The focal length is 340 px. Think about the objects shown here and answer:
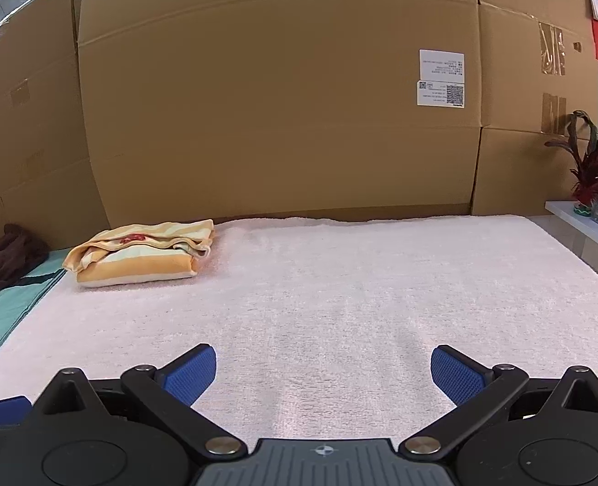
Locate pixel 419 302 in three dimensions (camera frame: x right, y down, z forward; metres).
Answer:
(0.122, 0.060, 0.330)

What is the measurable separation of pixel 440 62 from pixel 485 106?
10.2 cm

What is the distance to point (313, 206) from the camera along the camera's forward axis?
0.53 meters

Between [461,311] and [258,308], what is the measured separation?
0.21 meters

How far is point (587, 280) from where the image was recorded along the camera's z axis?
0.31m

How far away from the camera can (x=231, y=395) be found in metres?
0.25

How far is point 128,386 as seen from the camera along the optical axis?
7.6cm

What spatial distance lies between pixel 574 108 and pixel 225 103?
617 mm

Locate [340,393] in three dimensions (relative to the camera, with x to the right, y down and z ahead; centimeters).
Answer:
(3.0, 11.2, 23.7)

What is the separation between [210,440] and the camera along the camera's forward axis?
0.06 m

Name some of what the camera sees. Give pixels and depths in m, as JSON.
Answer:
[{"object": "white shelf", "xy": [596, 236], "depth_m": 0.397}, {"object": "red-leaved plant", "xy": [595, 163], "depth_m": 0.405}]

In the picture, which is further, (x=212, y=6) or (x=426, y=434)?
(x=212, y=6)

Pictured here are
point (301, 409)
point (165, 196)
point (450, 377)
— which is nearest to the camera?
point (450, 377)

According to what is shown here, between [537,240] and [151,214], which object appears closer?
[537,240]

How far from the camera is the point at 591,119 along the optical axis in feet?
1.51

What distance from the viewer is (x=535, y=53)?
40.9 cm

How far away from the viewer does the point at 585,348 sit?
218 millimetres

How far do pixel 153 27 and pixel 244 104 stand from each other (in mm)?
191
